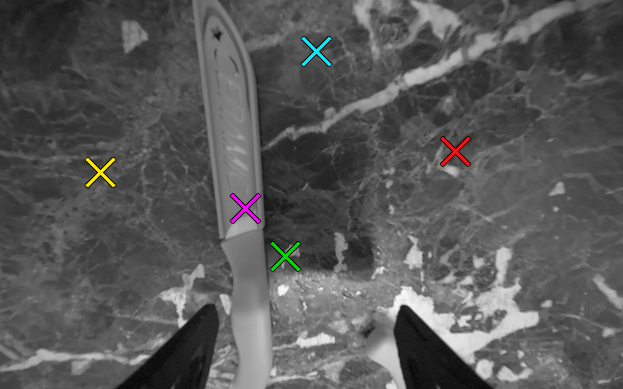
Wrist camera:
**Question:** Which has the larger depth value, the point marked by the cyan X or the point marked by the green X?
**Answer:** the point marked by the green X

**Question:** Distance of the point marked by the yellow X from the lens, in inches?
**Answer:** 3.6 in

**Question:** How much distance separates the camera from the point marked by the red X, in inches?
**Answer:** 3.7 in

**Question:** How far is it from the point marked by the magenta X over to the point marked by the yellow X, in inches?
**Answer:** 2.4 in

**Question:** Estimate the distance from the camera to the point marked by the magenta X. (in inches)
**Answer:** 3.6 in

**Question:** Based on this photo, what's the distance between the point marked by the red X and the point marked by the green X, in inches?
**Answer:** 3.5 in

